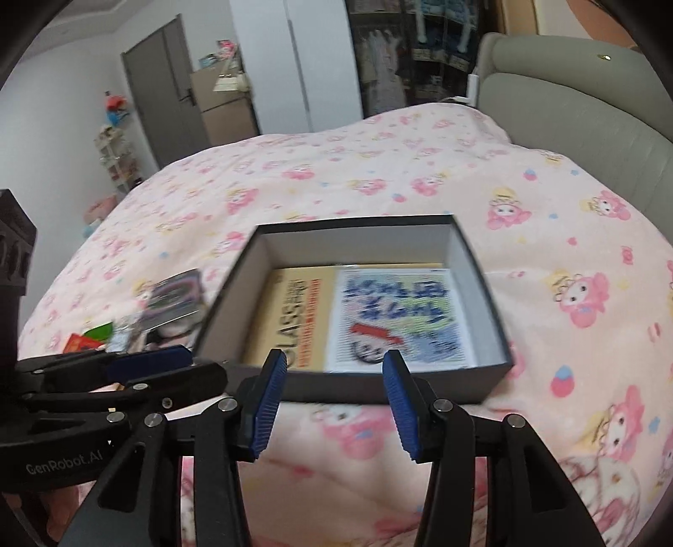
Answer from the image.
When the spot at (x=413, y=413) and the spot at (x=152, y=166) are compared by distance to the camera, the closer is the spot at (x=413, y=413).
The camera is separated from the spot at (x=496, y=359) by 20 centimeters.
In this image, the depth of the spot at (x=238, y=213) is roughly 58 centimeters.
